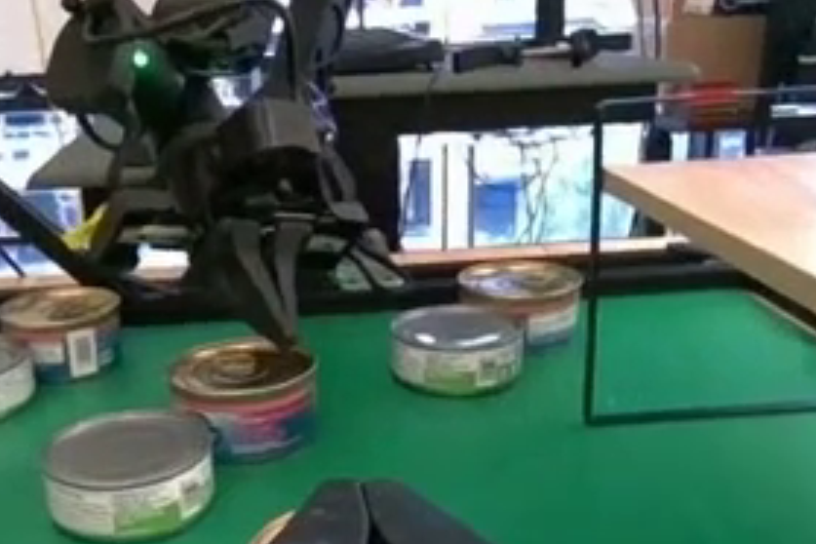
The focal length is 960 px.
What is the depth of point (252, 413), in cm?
52.3
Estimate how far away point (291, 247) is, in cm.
58.2
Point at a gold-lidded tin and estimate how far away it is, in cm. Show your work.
Pixel: (59, 320)
Edge pixels: (4, 334), (118, 334)
Size in pixels = 118 - 4 = 114 px
Actual size ≈ 7.8 cm
Depth = focal length * actual size / size in pixels = 960 * 7.8 / 114 = 65.7 cm
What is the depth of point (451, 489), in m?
0.482
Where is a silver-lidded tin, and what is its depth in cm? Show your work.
Pixel: (454, 340)
Edge pixels: (393, 350), (522, 350)
Size in pixels = 522 - 393 = 129 px
Actual size ≈ 8.0 cm
Depth = focal length * actual size / size in pixels = 960 * 8.0 / 129 = 59.5 cm
